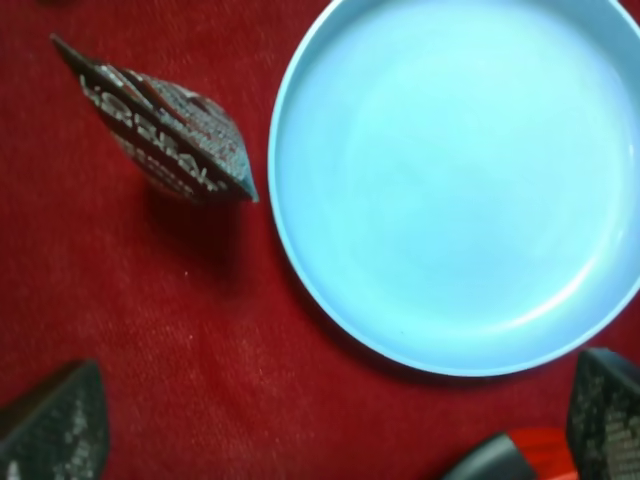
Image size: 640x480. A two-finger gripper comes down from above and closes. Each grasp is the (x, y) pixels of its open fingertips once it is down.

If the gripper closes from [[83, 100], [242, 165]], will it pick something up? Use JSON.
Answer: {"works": false, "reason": "finger_hits_object"}

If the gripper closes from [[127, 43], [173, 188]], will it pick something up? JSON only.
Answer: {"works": false, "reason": "slips"}

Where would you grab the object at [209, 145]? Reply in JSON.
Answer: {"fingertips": [[83, 160], [243, 107]]}

